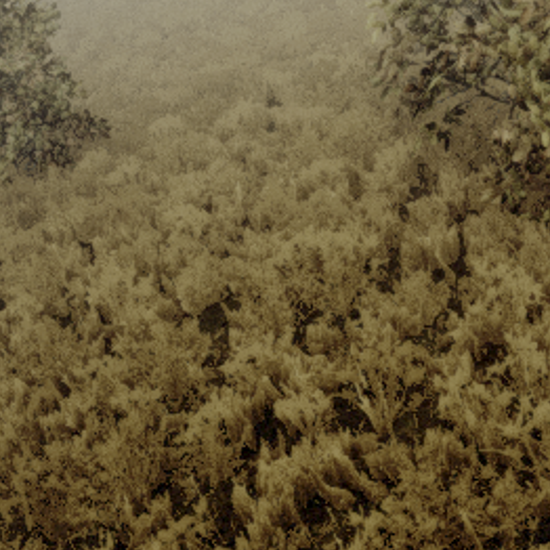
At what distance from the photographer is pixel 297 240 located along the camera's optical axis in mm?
6336

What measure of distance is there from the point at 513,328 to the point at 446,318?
2.37 feet

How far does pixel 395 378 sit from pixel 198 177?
13.6ft

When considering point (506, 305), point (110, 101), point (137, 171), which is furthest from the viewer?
point (110, 101)

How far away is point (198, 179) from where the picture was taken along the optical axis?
8.52 metres

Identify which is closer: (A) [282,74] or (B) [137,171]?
(B) [137,171]

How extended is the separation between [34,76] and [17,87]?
332 mm

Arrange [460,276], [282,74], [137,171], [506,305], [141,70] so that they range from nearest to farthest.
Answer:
[506,305] < [460,276] < [137,171] < [282,74] < [141,70]

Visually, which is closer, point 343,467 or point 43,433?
point 343,467

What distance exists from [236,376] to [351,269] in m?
1.50

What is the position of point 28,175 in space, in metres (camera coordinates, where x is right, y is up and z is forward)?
(-3.69, 1.52, 9.75)

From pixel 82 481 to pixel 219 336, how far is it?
2.14 meters

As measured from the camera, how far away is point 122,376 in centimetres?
570

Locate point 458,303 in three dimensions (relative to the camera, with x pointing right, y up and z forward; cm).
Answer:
(158, -18, 608)

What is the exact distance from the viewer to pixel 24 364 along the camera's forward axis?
6.09 m

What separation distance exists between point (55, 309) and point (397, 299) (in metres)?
3.63

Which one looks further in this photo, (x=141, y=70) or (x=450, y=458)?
(x=141, y=70)

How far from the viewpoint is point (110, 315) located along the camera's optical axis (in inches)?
261

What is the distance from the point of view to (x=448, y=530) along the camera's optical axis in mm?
4321

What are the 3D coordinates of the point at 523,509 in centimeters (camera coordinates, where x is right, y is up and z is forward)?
(147, -133, 448)

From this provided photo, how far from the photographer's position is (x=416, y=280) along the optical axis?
5.76m

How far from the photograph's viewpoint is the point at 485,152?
296 inches

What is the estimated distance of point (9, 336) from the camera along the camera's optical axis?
22.7ft
